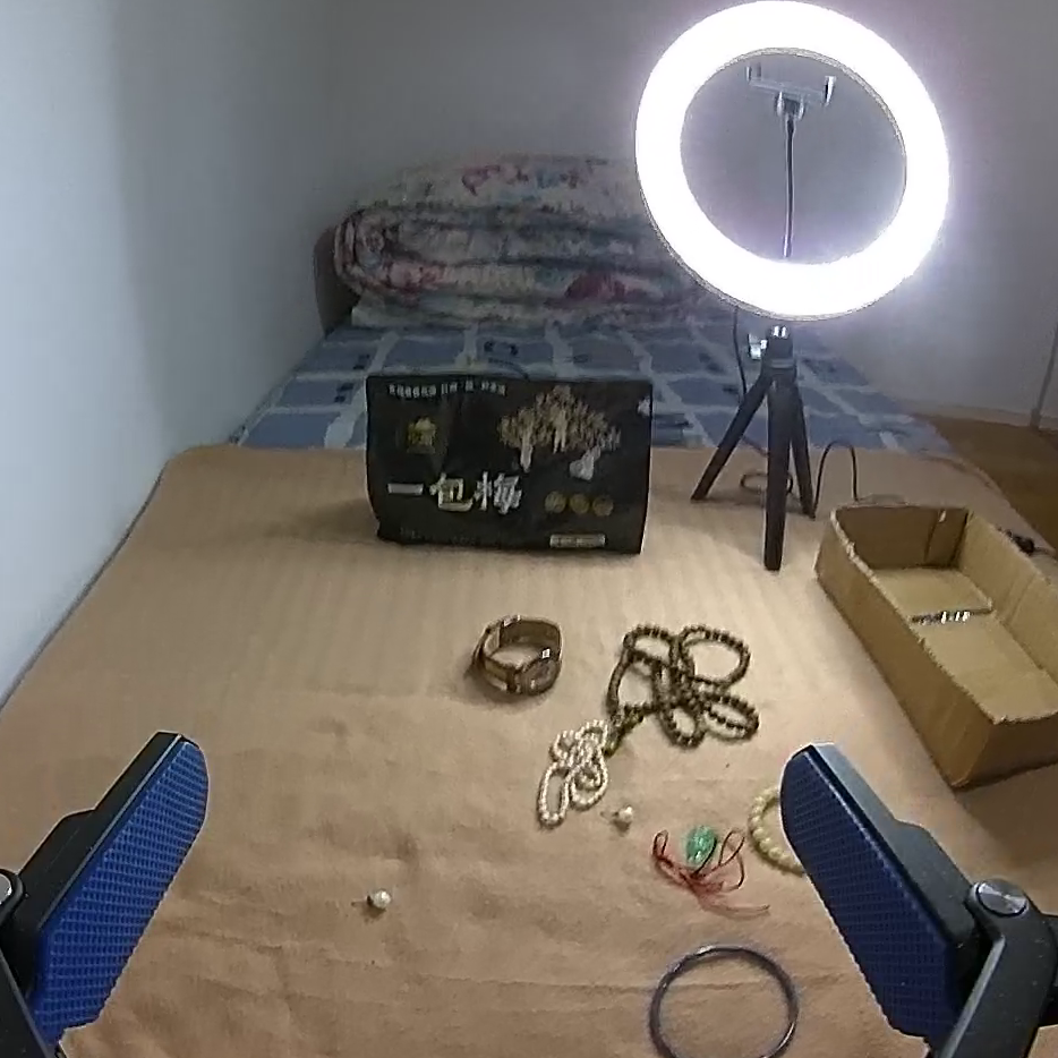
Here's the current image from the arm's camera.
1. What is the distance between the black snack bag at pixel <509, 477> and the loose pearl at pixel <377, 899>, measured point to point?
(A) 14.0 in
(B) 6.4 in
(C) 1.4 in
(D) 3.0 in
A
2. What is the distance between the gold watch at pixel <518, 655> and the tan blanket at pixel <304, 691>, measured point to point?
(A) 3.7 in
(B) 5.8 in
B
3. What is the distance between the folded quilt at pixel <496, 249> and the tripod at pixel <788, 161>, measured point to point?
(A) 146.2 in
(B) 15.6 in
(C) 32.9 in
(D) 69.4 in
C
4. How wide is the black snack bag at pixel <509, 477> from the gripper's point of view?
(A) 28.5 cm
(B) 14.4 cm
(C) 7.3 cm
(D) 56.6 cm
B
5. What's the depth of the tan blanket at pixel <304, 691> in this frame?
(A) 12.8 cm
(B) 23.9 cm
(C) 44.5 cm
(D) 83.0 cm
C
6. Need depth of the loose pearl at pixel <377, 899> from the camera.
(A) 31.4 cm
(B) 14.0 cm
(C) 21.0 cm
A
